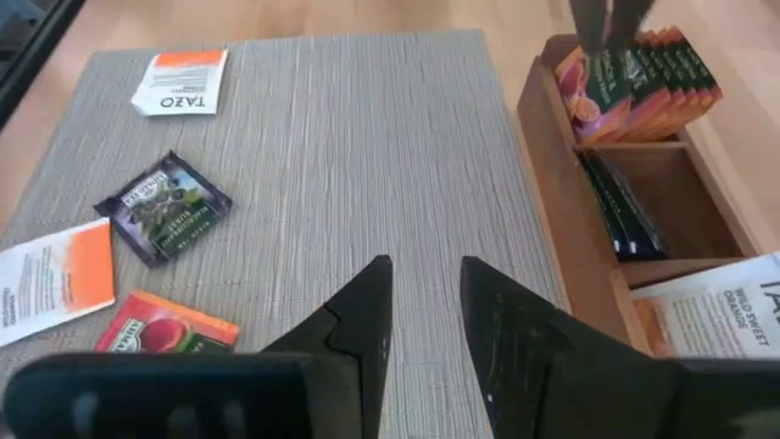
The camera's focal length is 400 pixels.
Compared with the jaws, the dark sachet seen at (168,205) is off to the left.
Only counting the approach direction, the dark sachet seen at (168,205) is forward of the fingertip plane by 15 centimeters.
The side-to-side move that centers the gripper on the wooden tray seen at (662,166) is 16 centimeters to the right.
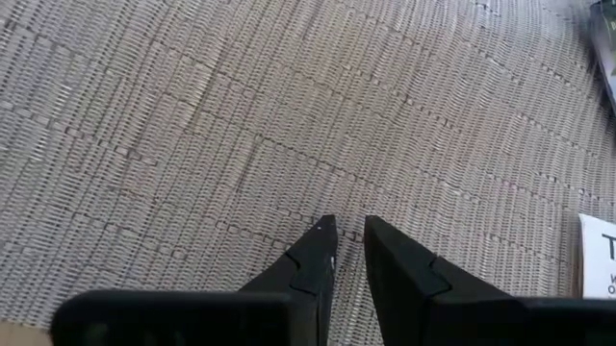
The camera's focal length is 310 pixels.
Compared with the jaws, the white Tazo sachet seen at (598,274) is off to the right.
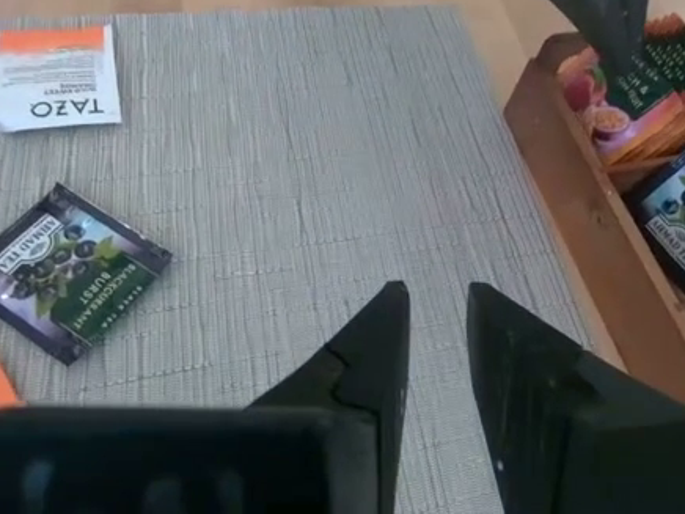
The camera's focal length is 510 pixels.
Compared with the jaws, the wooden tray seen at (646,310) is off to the right.
